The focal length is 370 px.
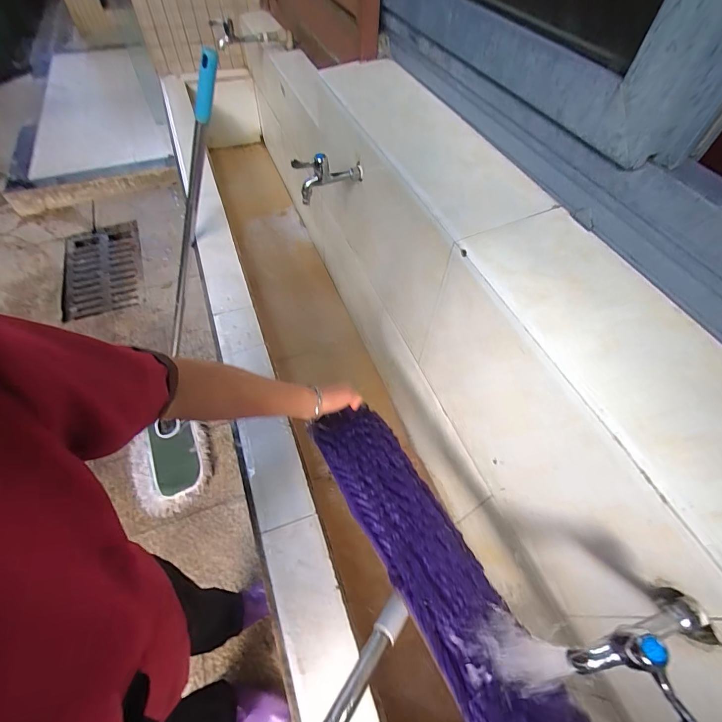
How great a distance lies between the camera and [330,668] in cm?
46.4

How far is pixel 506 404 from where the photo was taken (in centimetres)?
50.8

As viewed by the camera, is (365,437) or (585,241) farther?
(365,437)

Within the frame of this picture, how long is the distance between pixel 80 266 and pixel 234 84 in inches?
51.93

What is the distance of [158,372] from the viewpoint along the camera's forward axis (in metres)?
0.348

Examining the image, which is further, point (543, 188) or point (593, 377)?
point (543, 188)

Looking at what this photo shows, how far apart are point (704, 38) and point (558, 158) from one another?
0.189 m

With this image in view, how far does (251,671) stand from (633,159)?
142.1cm

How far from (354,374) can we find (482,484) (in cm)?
47.6

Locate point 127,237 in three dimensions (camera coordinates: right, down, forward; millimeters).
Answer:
(-1321, -695, 2092)

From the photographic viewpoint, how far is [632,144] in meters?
0.399

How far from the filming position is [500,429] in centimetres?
54.3

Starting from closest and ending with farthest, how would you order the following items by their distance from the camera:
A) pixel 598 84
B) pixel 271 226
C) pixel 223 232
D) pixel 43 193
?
1. pixel 598 84
2. pixel 223 232
3. pixel 271 226
4. pixel 43 193

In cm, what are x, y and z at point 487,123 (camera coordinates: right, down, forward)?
(20.4, -38.5, 59.9)

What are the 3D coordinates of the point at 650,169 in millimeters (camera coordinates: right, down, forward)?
(318, -210, 407)

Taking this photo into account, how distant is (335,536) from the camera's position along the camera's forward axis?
807 mm

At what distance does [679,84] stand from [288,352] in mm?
912

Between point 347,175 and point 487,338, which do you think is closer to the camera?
point 487,338

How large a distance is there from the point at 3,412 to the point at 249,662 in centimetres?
123.4

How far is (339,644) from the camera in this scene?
0.478 m

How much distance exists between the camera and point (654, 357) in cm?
38.4

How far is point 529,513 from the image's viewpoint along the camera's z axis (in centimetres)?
52.7

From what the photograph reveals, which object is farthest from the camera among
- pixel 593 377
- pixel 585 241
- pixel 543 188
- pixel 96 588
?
pixel 543 188
